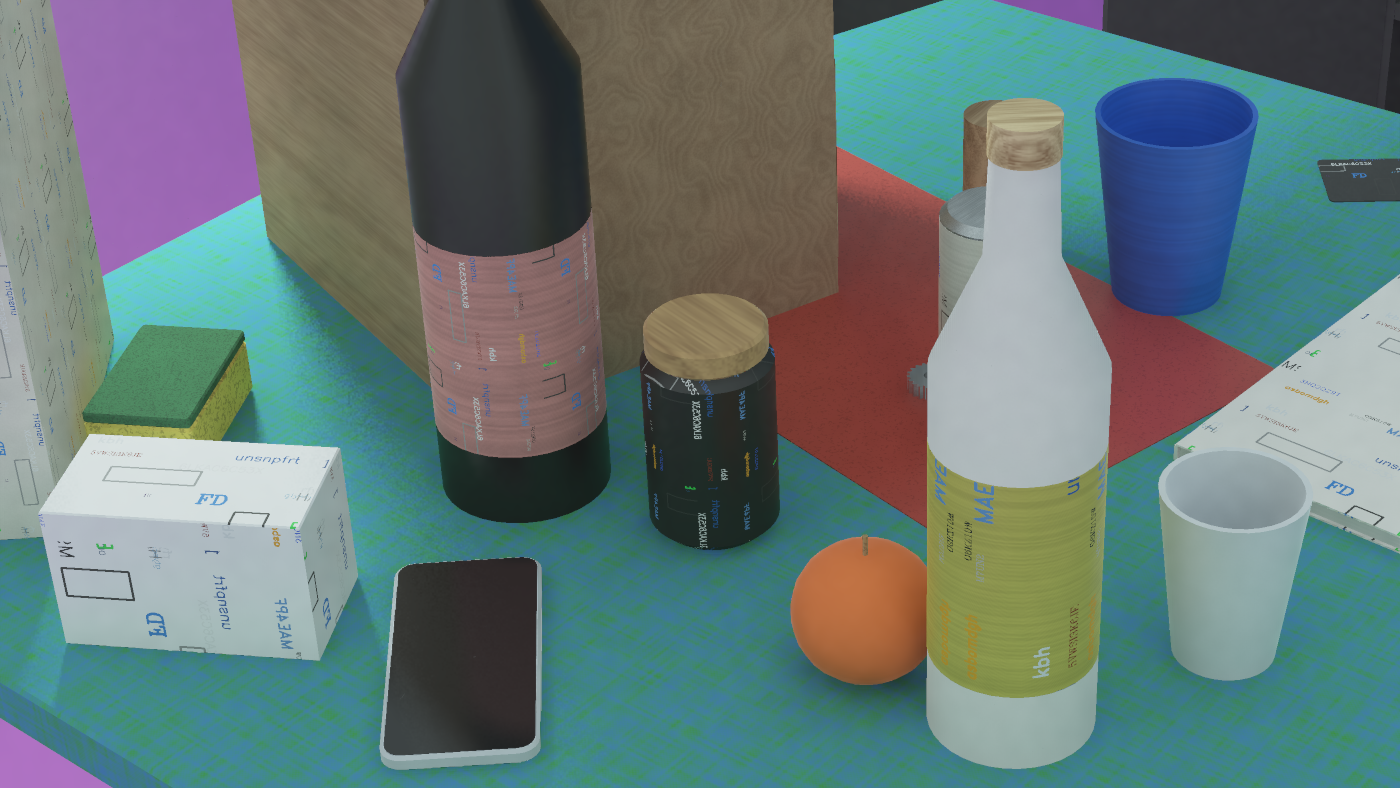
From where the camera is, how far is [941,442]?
3.584ft

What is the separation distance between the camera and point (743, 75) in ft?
4.621

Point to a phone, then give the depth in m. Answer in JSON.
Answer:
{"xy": [464, 664], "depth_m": 1.227}

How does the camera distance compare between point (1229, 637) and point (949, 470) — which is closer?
point (949, 470)

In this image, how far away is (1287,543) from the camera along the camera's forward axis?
45.71 inches

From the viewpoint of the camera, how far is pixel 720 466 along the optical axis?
1.276 meters

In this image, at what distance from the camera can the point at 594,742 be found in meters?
1.188

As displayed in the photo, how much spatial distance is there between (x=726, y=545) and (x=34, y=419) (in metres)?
0.348

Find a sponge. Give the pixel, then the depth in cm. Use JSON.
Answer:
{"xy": [173, 385], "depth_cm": 139.2}

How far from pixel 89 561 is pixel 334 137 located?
318mm

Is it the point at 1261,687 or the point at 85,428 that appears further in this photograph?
the point at 85,428

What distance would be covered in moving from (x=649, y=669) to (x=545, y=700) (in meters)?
0.052

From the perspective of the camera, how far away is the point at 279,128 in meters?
1.522

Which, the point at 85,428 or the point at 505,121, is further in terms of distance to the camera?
the point at 85,428

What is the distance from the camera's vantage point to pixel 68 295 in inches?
54.80

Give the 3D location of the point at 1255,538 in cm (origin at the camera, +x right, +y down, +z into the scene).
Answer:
(24.3, 6.3, 115.1)

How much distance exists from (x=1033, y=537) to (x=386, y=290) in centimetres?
49.4

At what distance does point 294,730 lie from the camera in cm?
120.5

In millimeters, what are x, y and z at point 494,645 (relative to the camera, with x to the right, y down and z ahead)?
(-97, 118, 1238)
